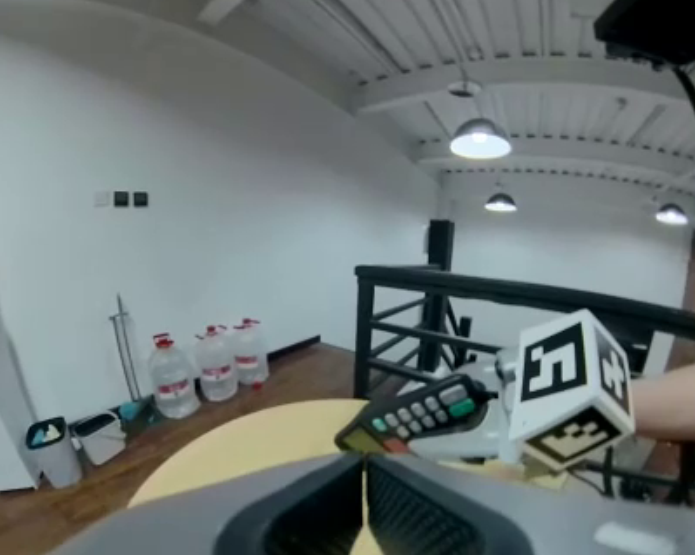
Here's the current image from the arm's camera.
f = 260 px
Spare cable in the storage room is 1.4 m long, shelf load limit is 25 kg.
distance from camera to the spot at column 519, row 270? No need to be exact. 4913 mm
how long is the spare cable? 1.4 m
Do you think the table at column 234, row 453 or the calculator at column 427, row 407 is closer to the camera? the calculator
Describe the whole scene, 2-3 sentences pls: A wrist or hand-held gripper view over a round pale yellow tabletop, with a dark keypad device held by another gripper that has a black-and-white marker cube on it. Behind it are a black railing, a white wall with large water bottles and bins along the floor, and a white ceiling with hanging dome lamps. Part of a bare arm shows at the right edge.
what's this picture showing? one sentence A gripper's-eye view of a dark keypad device held over a round yellow table by a second gripper with a marker cube, in a white-walled room with a black railing.
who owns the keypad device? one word Unknown
